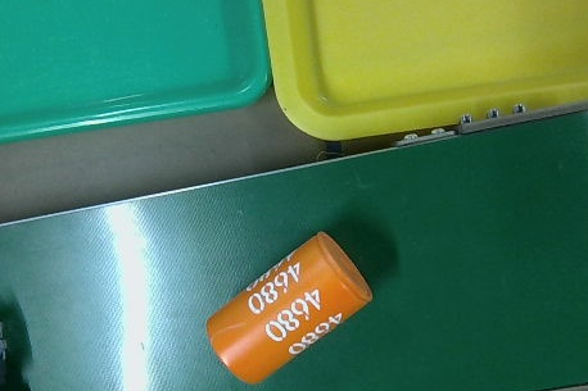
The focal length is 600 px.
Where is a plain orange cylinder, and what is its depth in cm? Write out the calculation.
Pixel: (299, 301)
Opposite edges: (222, 361), (351, 261)
Size in pixels = sqrt((351 - 222)^2 + (361 - 261)^2) = 163 px
True size: about 8.6 cm
Depth = focal length * true size / size in pixels = 600 * 8.6 / 163 = 31.7 cm
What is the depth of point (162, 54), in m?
0.393
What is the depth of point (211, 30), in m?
0.388
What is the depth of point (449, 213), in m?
0.329
